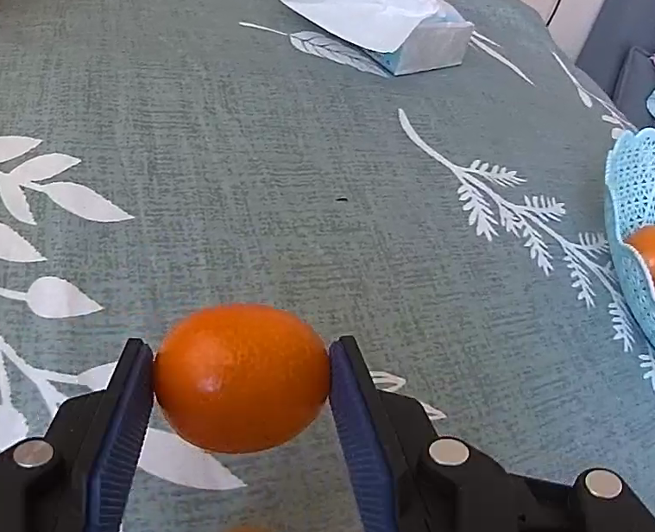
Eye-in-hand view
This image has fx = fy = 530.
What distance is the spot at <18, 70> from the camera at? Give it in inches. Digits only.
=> 9.7
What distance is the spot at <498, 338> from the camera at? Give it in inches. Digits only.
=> 9.6
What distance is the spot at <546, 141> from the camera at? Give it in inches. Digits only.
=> 15.2
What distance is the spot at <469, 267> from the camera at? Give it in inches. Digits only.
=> 10.5
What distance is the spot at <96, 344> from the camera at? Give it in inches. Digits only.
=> 7.0
